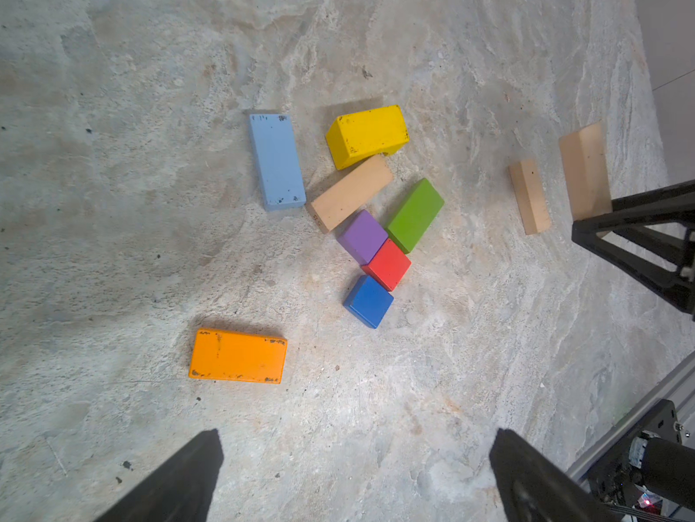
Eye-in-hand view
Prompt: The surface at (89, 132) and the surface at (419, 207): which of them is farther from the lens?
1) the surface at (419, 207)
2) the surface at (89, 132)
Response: 1

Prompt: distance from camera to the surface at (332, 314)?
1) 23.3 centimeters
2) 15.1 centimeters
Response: 1

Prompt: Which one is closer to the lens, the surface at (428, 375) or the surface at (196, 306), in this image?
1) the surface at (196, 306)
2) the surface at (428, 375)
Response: 1

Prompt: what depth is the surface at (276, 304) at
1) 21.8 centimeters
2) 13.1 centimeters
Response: 1

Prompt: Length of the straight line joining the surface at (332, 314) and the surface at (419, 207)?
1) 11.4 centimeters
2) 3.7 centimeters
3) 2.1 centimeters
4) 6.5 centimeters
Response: 1

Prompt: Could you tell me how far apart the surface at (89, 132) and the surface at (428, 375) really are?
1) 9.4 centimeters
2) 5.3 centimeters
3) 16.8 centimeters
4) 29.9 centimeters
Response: 4

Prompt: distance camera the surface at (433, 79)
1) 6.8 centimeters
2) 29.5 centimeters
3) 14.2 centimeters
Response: 2

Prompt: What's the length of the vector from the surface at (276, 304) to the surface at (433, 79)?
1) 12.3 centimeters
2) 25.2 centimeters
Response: 2

